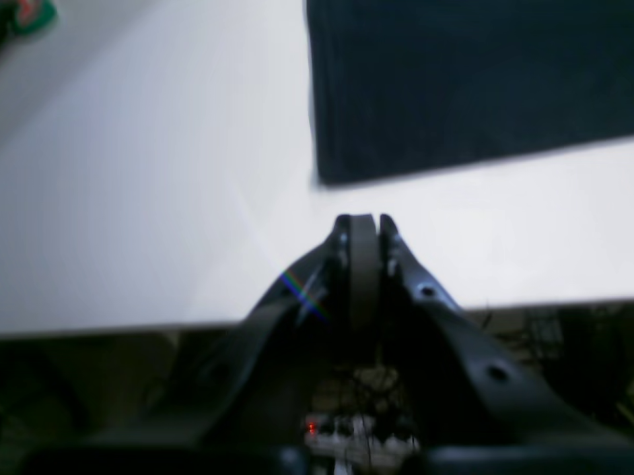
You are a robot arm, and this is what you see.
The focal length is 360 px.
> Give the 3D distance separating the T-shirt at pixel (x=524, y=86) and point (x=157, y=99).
0.299 m
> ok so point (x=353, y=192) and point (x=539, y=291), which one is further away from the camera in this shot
point (x=353, y=192)
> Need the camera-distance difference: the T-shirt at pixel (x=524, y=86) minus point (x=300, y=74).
-0.063 m
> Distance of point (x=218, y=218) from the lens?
0.266 m
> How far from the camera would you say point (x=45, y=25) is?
0.412 m
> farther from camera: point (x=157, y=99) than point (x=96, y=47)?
nope
